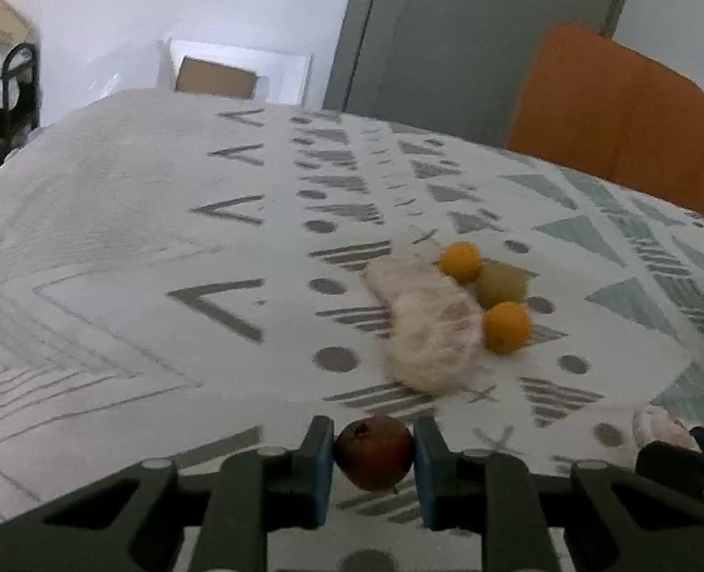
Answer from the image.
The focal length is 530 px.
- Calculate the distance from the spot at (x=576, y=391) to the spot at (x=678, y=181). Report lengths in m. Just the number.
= 0.74
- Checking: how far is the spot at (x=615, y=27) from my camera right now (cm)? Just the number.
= 149
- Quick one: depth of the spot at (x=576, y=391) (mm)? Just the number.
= 237
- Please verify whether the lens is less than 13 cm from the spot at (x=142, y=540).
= yes
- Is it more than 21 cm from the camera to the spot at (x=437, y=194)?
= yes
